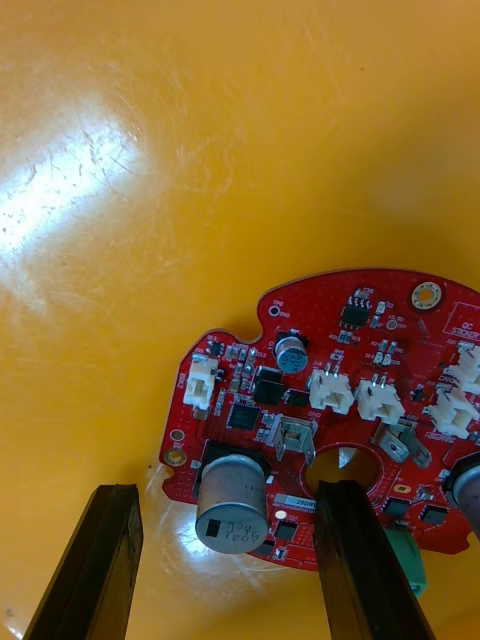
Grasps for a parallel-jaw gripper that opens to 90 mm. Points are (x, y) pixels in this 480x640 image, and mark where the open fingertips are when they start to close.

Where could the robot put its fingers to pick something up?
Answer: [[154, 486], [312, 487]]

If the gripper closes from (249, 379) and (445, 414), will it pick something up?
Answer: No

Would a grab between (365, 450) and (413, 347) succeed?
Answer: Yes

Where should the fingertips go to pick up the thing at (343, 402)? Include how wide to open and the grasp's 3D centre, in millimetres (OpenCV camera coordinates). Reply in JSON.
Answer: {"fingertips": [[333, 433], [373, 351]], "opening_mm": 22, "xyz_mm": [27, 18, 86]}

